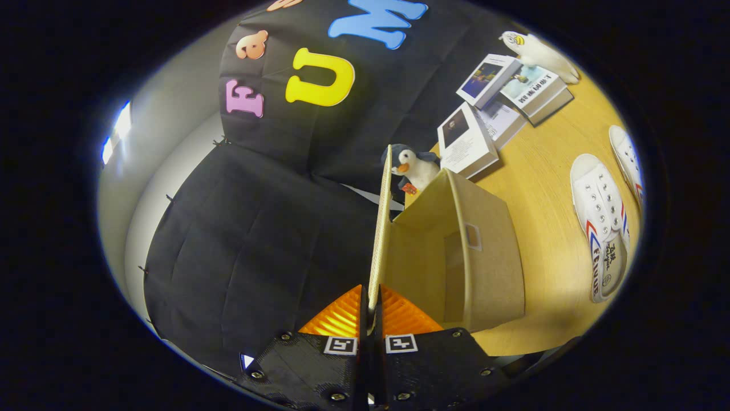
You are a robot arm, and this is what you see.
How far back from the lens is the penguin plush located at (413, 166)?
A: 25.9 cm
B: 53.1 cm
B: 53.1 cm
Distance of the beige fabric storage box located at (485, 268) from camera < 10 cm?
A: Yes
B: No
B: No
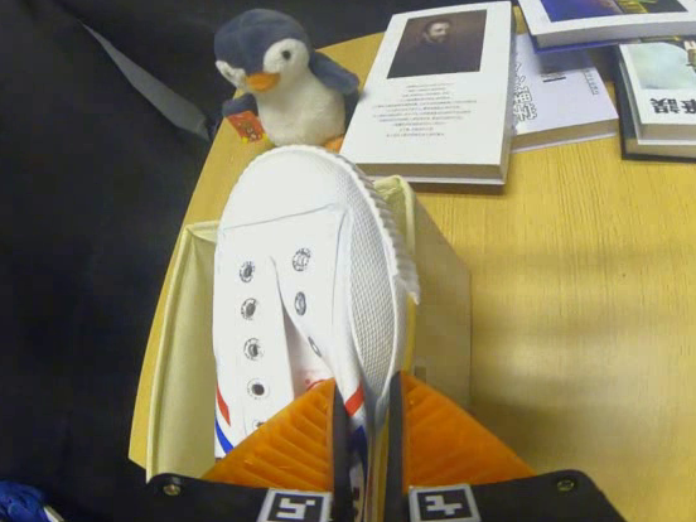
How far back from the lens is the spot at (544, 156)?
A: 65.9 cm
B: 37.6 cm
B: 37.6 cm
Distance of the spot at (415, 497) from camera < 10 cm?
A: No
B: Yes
B: Yes
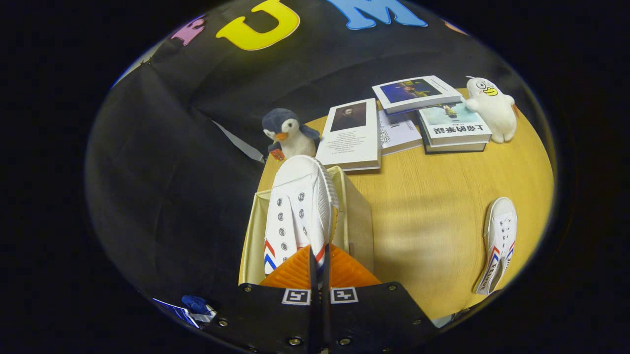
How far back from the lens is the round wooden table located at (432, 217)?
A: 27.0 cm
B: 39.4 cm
A: 27.0 cm
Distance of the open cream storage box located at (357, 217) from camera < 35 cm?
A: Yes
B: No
A: Yes
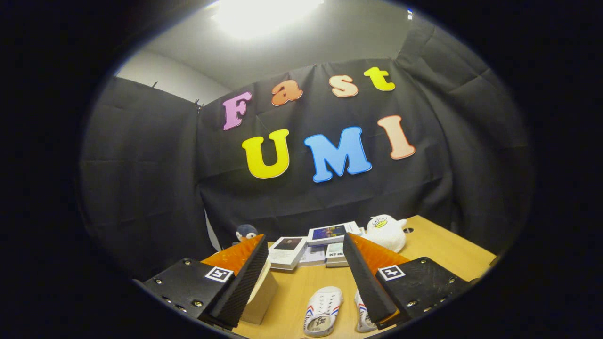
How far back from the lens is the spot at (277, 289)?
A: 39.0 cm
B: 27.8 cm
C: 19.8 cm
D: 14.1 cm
A: 39.0 cm
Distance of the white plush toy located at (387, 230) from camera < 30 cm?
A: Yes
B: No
B: No
